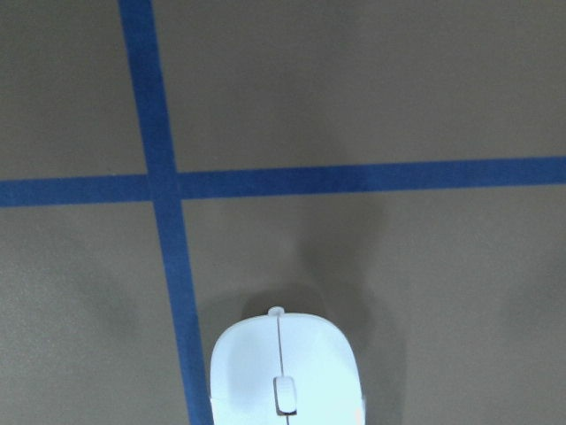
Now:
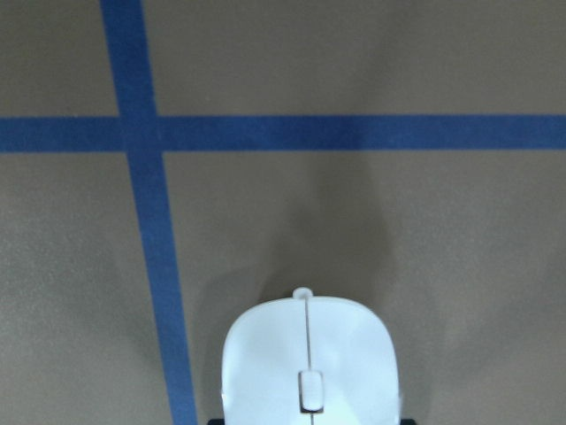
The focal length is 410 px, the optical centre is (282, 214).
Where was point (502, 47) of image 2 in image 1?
[443, 110]
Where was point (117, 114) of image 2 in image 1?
[145, 172]
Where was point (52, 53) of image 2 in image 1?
[97, 129]
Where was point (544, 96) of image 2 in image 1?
[482, 145]
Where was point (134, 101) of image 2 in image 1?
[159, 162]
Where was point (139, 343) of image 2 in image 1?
[162, 361]
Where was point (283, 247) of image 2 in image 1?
[280, 273]
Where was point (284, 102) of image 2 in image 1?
[275, 158]
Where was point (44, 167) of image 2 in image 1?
[88, 215]
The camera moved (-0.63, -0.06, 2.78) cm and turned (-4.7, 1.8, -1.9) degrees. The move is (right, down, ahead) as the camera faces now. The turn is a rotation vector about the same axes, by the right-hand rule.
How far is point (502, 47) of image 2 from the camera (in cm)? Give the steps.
Same point in image 1: (443, 110)
Lens distortion: small
Without the rotation = (443, 110) rotated by (4.7, -1.8, 1.9) degrees = (436, 80)
Parallax in x = 436 - 502 = -66 px
Pixels from centre = 436 - 282 = 154 px
Depth = (focal length * move right - pixels from centre * move ahead) / parallax = (410 * (-0.63) - 154 * 2.78) / (-66) = (-258.3 - 428.12) / (-66) = -686.42 / (-66) = 10.4 cm
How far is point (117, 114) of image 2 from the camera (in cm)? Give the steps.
Same point in image 1: (145, 172)
Lens distortion: small
Without the rotation = (145, 172) rotated by (4.7, -1.8, 1.9) degrees = (131, 132)
Parallax in y = 132 - 114 = 18 px
Pixels from centre = 132 - 214 = -82 px
Depth = (focal length * move down - pixels from centre * move ahead) / parallax = (410 * (-0.06) - (-82) * 2.78) / 18 = (-24.6 - (-227.96)) / 18 = 203.36 / 18 = 11.3 cm
